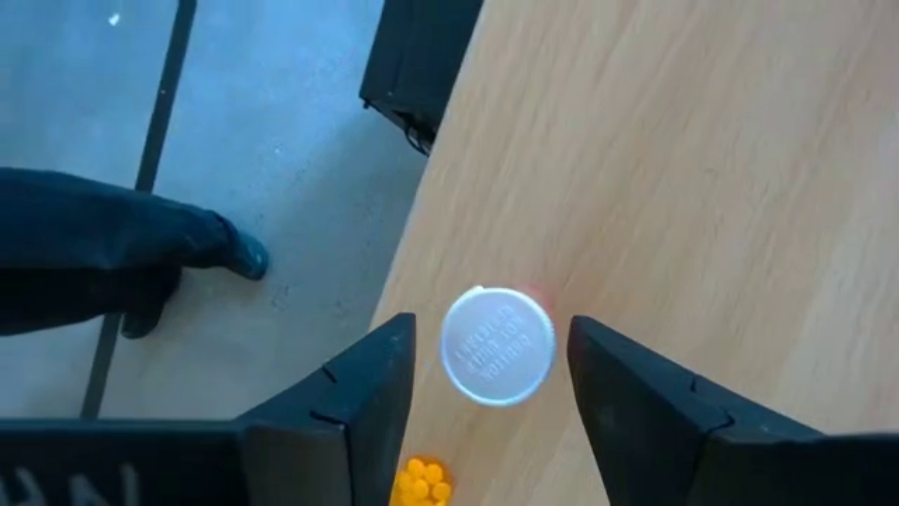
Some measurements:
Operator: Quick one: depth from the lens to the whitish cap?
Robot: about 9.9 cm
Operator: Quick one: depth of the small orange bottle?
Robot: about 16.7 cm
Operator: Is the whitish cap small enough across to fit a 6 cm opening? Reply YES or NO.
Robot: YES
